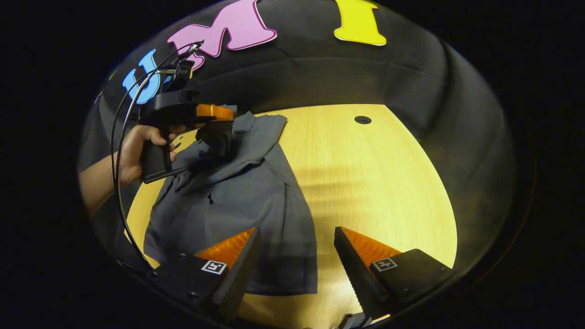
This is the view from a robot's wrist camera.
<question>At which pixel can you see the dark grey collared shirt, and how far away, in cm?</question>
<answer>237,201, 28.5 cm</answer>
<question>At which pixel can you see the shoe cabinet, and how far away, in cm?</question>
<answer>not in the image</answer>
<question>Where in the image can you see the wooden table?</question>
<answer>374,183</answer>
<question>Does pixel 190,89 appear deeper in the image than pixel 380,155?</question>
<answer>yes</answer>
